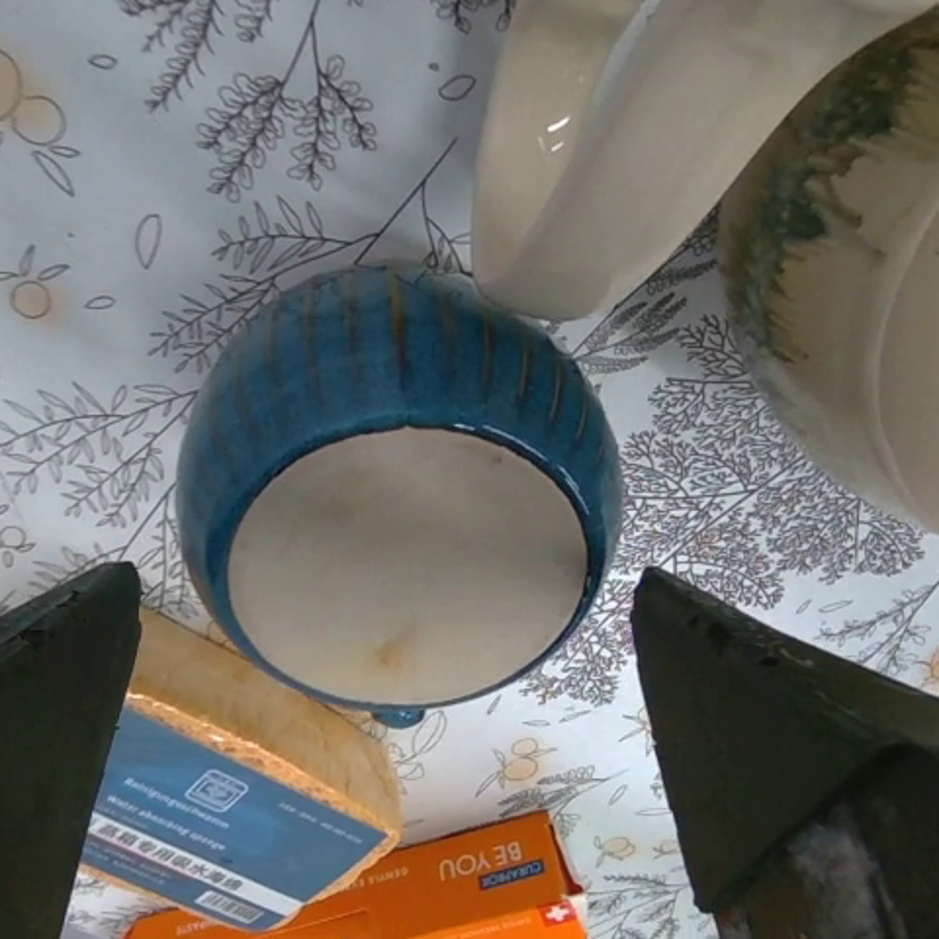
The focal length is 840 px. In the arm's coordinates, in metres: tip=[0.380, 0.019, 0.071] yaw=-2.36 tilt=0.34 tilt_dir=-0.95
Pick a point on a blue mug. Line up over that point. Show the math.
Blue mug: at (402, 517)
Going straight down, the gripper lands at: (380, 584)
Offset right in the picture ≈ 0.003 m
Offset up in the picture ≈ 0.016 m
Picture right, in the arm's axes = (cos(yaw), sin(yaw)) = (cos(-2.36), sin(-2.36)) = (-0.710, -0.704)
Picture up, in the arm's axes = (-sin(yaw), cos(yaw)) = (0.704, -0.710)
Move = offset right × picture right + offset up × picture up = 0.003 × (-0.710, -0.704) + 0.016 × (0.704, -0.710) = (0.009, -0.013) m
New position = tip + move = (0.380, 0.019) + (0.009, -0.013) = (0.389, 0.006) m
Distance to move = √(0.009² + (-0.013)²) = 0.016 m
Lined up before the move (within 0.02 m)? 0.016 < 0.02, so yes
